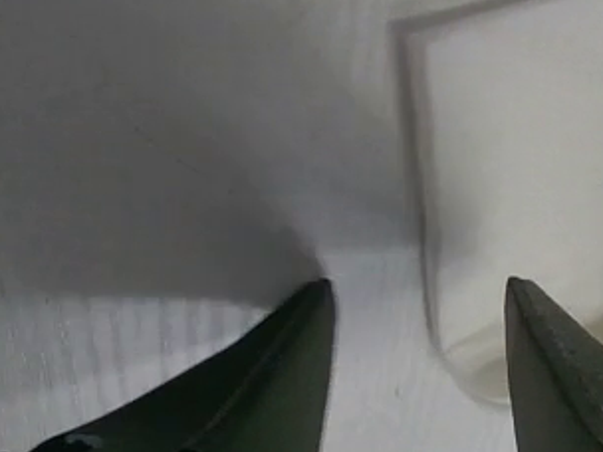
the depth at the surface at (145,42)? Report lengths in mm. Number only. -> 118
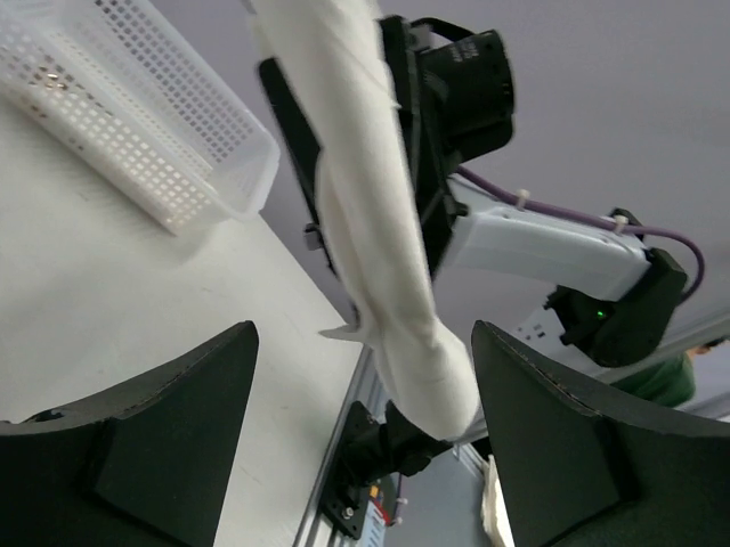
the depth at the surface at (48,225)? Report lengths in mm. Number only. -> 415
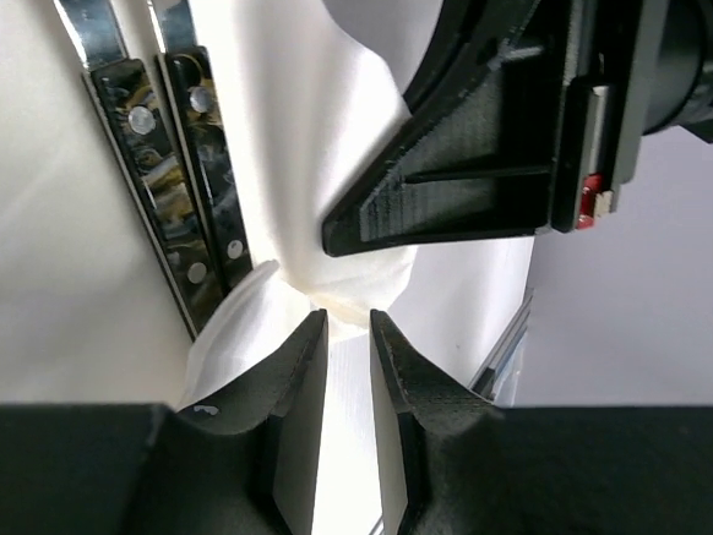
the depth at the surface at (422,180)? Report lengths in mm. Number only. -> 168
